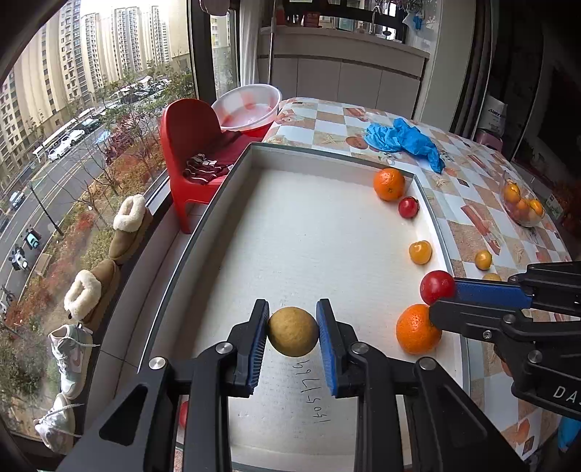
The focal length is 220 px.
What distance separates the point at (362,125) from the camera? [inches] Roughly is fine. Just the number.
16
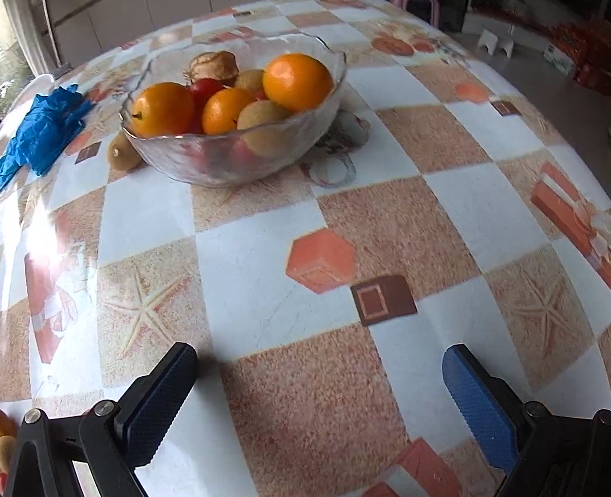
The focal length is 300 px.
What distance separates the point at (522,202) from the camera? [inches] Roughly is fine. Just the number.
6
